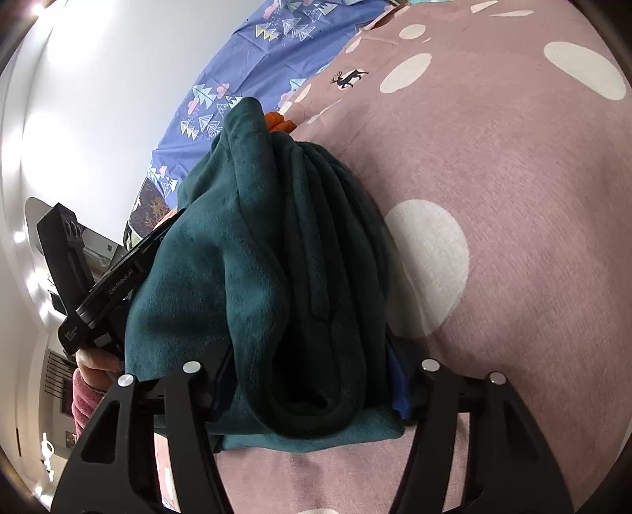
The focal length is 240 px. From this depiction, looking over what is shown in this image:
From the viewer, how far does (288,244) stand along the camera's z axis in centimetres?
10.4

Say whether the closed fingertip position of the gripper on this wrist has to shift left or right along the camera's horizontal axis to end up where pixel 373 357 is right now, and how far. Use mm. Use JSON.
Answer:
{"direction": "right", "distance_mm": 23}

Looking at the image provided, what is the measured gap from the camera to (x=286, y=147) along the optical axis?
0.439ft

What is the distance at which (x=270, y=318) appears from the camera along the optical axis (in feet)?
0.271

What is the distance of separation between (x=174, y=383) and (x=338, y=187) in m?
0.119

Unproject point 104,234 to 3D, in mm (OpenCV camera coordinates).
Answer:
(-1880, -216, 1587)

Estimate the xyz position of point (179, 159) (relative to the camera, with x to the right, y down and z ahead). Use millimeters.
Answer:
(-687, -511, 1050)

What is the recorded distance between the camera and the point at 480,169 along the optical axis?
94mm

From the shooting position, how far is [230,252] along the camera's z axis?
10.0 centimetres

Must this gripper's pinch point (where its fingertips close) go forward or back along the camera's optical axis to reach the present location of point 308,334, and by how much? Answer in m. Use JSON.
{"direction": "back", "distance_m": 0.041}

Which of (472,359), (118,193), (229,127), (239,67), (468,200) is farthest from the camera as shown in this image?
(118,193)

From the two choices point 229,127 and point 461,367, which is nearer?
point 461,367

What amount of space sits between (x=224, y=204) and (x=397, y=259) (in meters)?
0.092

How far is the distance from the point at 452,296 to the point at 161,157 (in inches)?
56.32

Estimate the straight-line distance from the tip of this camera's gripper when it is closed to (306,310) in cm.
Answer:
4.2

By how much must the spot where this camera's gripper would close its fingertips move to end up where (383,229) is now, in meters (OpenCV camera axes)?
(0.040, -0.054, 0.008)

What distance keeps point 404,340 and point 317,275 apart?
46mm

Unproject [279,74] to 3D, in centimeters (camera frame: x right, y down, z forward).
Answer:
(-13.6, -75.0, 78.4)

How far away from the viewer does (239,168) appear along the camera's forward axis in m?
0.119

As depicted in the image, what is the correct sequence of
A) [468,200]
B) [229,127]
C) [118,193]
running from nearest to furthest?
1. [468,200]
2. [229,127]
3. [118,193]

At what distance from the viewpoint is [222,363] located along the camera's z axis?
80 mm

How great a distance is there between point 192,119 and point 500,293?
4.193ft

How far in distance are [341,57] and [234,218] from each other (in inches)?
25.06

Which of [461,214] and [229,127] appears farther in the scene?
[229,127]

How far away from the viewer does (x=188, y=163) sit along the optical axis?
1054mm

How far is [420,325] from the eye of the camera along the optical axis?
0.333 ft

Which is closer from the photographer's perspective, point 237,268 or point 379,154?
point 237,268
